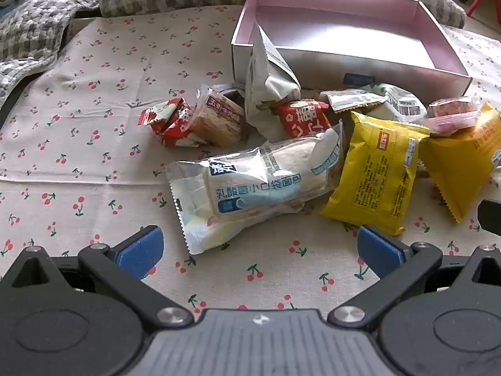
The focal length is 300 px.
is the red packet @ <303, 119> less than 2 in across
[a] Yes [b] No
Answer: a
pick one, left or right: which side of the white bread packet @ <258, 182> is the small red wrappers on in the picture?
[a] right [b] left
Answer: b
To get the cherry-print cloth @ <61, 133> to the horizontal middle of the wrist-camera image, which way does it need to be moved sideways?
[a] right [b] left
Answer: a
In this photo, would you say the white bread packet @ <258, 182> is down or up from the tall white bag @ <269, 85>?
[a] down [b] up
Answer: a
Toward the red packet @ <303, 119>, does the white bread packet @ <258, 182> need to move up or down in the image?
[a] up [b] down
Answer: a
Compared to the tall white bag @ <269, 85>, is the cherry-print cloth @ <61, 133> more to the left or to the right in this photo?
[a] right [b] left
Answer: b
